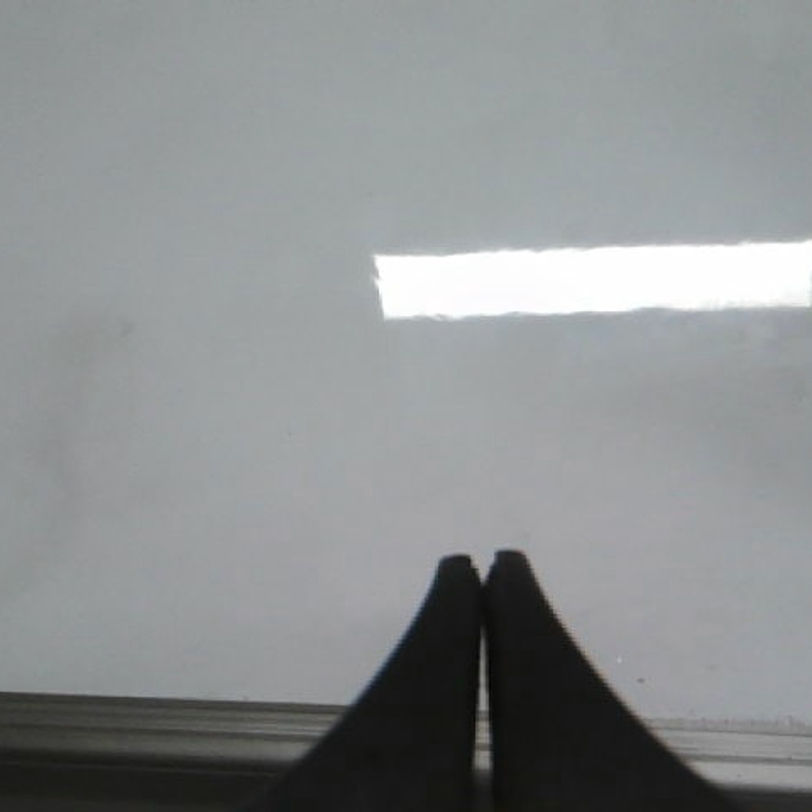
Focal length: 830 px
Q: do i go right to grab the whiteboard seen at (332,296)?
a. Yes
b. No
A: b
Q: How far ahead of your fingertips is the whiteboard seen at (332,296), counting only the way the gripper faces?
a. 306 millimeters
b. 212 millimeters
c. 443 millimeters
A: b
